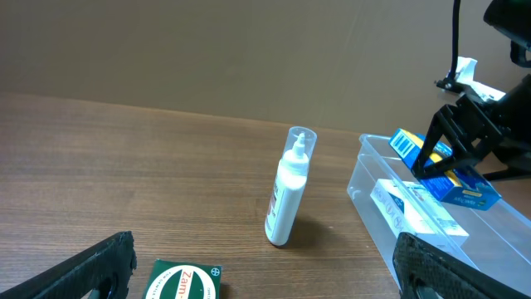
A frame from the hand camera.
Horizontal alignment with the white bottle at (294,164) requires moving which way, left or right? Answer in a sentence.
For alignment with the white bottle at (294,164), the direction of travel is right.
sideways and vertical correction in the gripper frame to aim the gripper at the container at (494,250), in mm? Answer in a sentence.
To center the container at (494,250) on the tool axis, the gripper moves 265 mm right and 168 mm down.
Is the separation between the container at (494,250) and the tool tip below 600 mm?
Yes.
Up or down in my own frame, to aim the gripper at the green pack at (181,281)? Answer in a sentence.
In the tool frame, the vertical direction toward the green pack at (181,281) is down.
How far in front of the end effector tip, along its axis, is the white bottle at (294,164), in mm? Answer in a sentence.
In the gripper's forward direction, the gap from the tips to the white bottle at (294,164) measures 170 mm.
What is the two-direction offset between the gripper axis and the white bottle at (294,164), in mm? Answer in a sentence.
To center the white bottle at (294,164) on the tool axis, the gripper moves 29 mm right and 62 mm down.
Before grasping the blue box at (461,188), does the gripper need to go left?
No.
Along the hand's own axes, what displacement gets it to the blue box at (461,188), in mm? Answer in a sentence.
In the end effector's own frame, reaching the blue box at (461,188) takes a move of 219 mm right, 98 mm down and 180 mm forward.
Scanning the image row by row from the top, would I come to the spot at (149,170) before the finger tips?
Yes.
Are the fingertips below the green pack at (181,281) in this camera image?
No.
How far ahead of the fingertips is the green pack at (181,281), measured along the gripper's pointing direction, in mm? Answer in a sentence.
The fingertips would draw level with the green pack at (181,281) after a forward move of 84 mm.
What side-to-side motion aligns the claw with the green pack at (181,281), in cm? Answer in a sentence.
The side offset from the fingertips to the green pack at (181,281) works out to 7.1 cm left.
